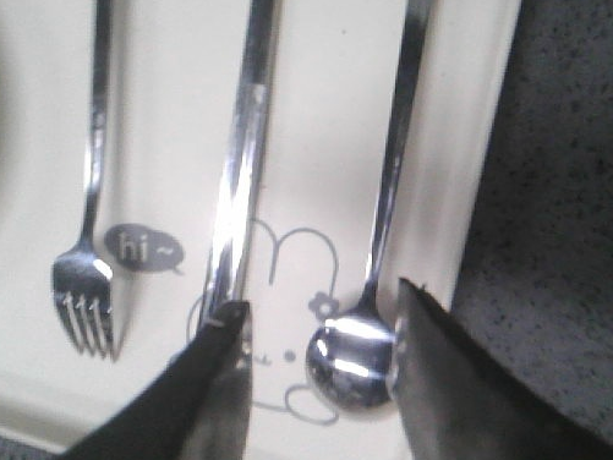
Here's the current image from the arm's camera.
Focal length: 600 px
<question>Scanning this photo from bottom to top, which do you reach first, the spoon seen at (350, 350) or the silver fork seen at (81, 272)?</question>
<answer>the spoon</answer>
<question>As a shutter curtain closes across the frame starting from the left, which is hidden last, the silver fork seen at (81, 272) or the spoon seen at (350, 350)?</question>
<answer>the spoon</answer>
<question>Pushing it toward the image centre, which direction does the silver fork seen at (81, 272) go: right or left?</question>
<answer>right</answer>
